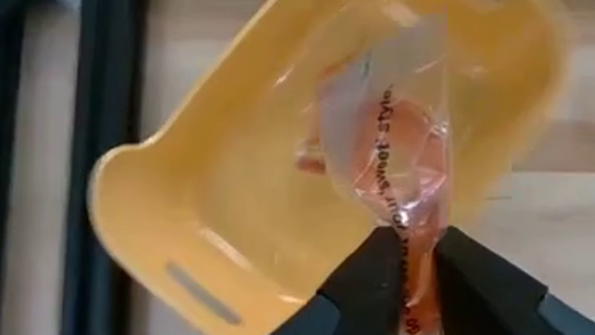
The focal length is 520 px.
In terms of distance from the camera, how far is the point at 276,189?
0.718 feet

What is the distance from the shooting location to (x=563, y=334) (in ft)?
0.193

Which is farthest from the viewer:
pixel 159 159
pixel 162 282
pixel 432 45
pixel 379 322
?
pixel 159 159

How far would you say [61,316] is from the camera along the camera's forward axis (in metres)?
0.223

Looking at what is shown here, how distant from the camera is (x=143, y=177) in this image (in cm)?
19.7

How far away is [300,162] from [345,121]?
0.325ft

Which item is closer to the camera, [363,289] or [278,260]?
[363,289]

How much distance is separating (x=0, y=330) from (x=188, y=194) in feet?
0.314

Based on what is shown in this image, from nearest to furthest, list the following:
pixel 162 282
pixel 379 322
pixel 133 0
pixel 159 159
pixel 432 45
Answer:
pixel 379 322 → pixel 432 45 → pixel 162 282 → pixel 159 159 → pixel 133 0

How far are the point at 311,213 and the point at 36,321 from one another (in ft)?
0.400

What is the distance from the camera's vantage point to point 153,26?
0.246 meters

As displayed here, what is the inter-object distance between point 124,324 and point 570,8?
0.241 meters

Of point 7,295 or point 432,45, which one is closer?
point 432,45

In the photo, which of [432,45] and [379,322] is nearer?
[379,322]

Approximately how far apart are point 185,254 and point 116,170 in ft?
0.127

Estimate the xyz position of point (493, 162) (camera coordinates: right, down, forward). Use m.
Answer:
(0.070, -0.002, 0.179)

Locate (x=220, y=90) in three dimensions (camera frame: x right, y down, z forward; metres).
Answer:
(-0.029, -0.030, 0.207)

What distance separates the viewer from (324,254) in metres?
0.216

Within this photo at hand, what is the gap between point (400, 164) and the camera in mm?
118

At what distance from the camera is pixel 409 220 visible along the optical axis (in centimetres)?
11.7

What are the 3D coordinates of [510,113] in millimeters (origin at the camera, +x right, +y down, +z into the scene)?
(81, -21, 188)

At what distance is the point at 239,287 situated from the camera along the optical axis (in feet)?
0.679

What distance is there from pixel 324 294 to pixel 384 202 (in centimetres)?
4.8
